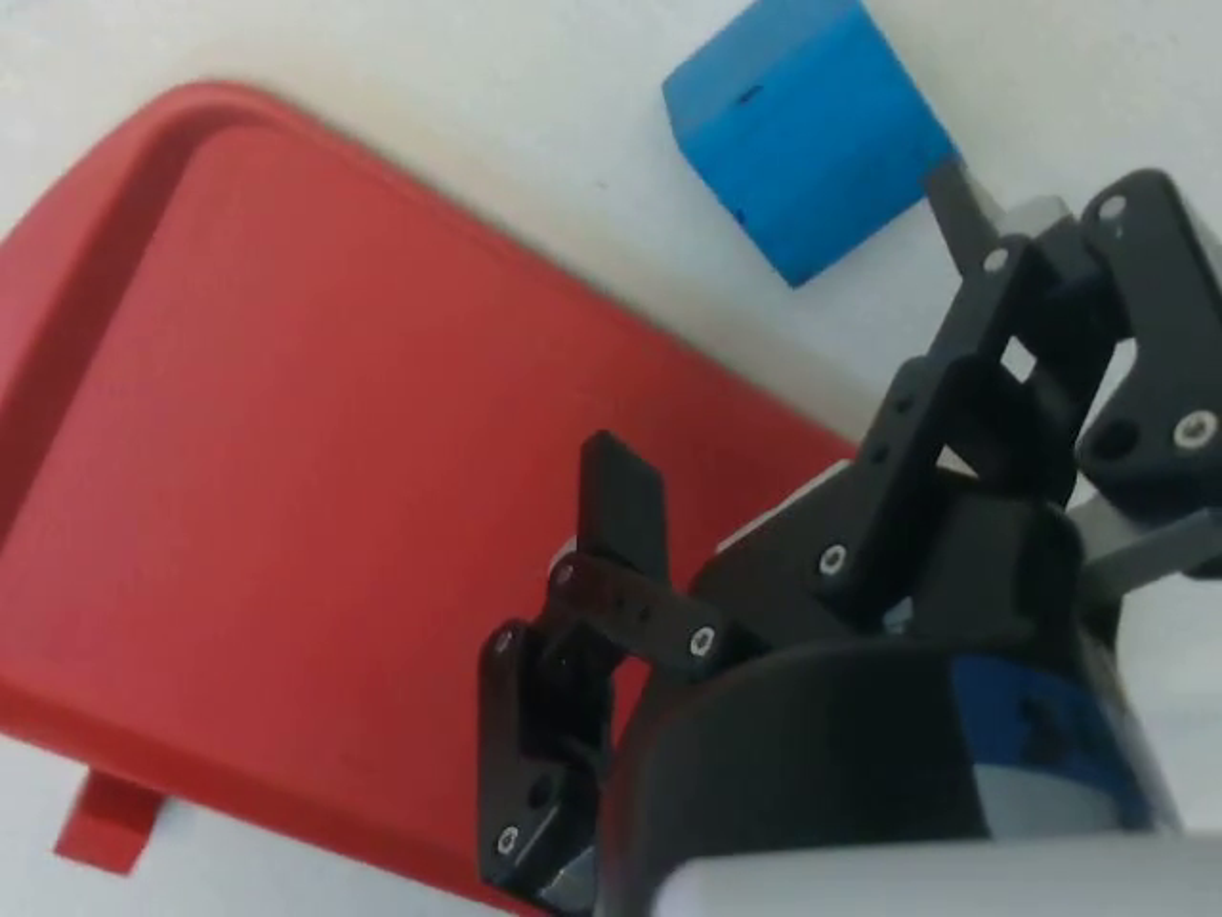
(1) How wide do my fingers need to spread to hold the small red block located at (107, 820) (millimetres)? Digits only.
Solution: 29
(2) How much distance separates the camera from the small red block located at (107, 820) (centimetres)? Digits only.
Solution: 42.3
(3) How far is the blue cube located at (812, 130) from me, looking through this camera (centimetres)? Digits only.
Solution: 26.3
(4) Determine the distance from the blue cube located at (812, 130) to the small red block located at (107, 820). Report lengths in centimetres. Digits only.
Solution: 34.3
